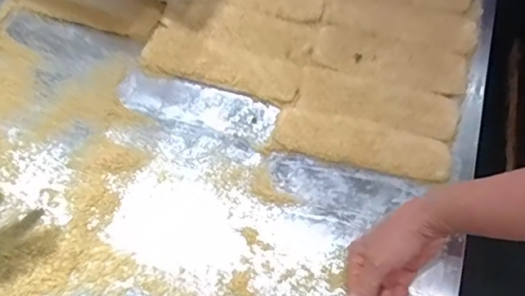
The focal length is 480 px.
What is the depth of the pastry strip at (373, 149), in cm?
57.8
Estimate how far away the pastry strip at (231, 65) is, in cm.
61.3
